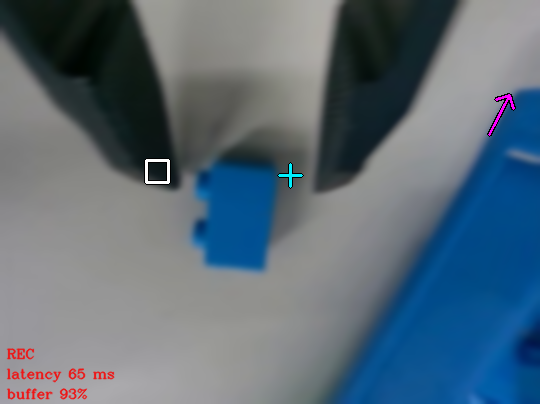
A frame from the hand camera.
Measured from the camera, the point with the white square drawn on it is 9.4 cm away.
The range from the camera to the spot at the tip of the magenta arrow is 9.7 cm.
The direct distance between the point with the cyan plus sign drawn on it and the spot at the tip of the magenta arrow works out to 7.0 cm.
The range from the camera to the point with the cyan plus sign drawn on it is 11.2 cm.
